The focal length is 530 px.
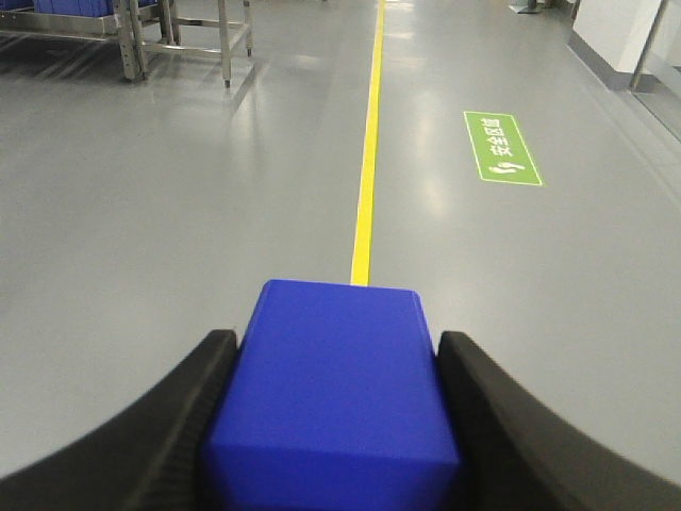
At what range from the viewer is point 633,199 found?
2207mm

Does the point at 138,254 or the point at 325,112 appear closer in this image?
the point at 138,254

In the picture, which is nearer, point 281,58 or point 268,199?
point 268,199

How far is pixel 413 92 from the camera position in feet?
9.957

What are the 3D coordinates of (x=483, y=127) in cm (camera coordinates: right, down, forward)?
(73.6, -56.7, 270.2)

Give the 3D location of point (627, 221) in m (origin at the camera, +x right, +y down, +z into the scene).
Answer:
(1.117, -0.063, 2.064)

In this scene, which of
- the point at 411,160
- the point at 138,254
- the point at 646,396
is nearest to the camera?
the point at 646,396

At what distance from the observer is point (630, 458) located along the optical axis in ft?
4.042

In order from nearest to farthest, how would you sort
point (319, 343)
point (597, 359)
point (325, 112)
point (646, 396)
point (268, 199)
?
point (319, 343) < point (646, 396) < point (597, 359) < point (268, 199) < point (325, 112)

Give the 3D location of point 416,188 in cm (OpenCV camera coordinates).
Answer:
(31.6, -20.2, 215.8)

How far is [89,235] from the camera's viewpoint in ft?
5.837

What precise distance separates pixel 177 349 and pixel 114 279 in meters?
0.373

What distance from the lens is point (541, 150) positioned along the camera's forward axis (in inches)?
99.64

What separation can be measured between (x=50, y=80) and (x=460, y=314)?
99.71 inches

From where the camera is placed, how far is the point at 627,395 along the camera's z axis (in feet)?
4.522

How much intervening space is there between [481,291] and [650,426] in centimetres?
56.7

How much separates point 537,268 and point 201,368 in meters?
1.820

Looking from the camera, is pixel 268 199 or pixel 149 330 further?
pixel 268 199

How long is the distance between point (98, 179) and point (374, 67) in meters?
1.905

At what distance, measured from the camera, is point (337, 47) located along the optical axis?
11.895ft

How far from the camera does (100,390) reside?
1289 mm

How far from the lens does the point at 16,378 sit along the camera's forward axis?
130.2 centimetres

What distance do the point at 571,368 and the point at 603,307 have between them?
32.0cm
